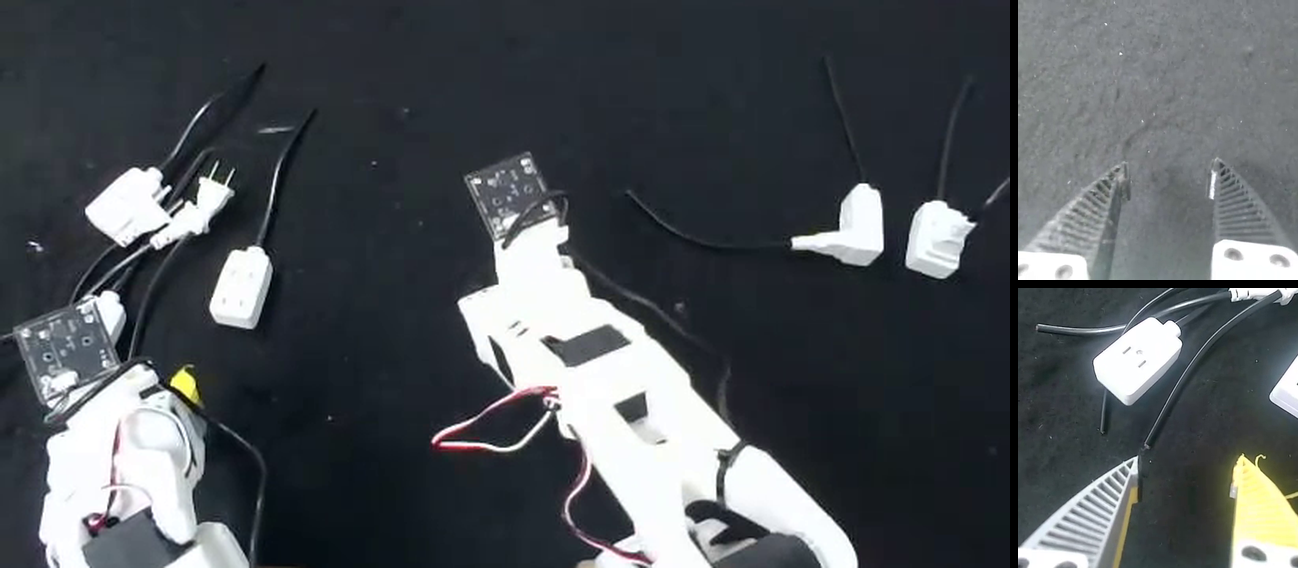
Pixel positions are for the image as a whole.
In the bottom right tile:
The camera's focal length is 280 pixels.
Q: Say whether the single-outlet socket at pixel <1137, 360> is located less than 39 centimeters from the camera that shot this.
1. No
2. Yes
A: 2.
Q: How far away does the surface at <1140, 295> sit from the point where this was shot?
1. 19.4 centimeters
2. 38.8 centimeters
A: 1.
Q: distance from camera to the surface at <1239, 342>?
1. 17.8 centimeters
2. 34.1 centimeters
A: 1.
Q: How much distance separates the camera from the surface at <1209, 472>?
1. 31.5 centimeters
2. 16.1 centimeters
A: 2.
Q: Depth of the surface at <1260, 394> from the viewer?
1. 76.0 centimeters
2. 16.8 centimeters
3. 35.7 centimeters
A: 2.
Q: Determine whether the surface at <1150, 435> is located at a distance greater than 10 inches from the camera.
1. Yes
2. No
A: 2.
